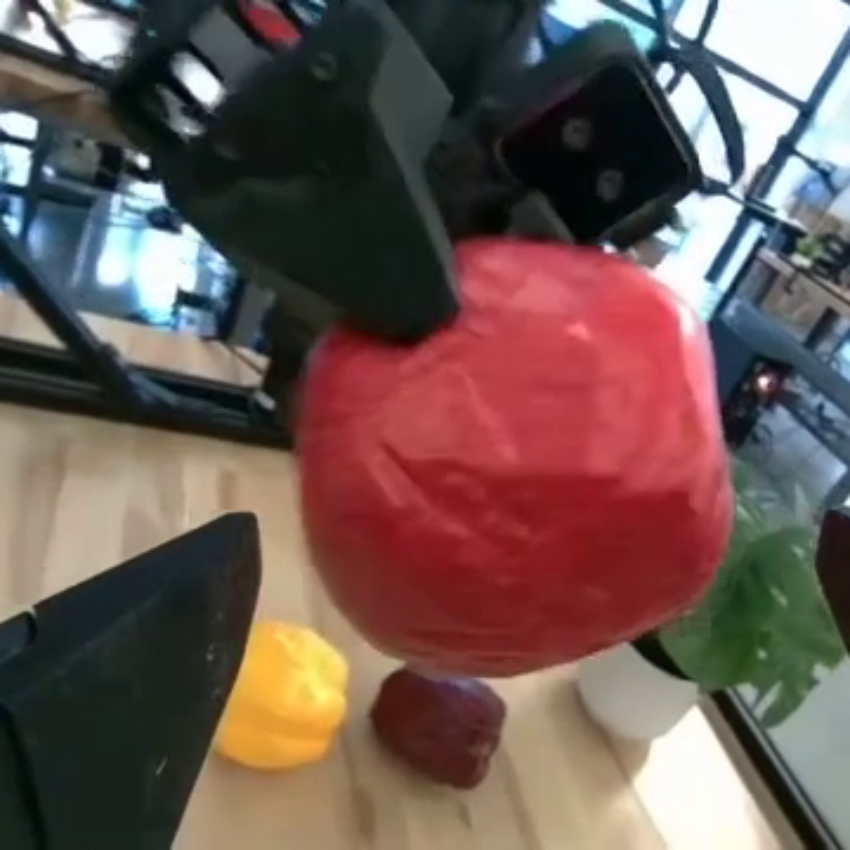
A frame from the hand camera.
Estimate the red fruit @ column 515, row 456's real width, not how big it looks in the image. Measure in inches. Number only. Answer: 2.6
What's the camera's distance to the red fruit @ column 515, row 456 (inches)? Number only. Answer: 4.3
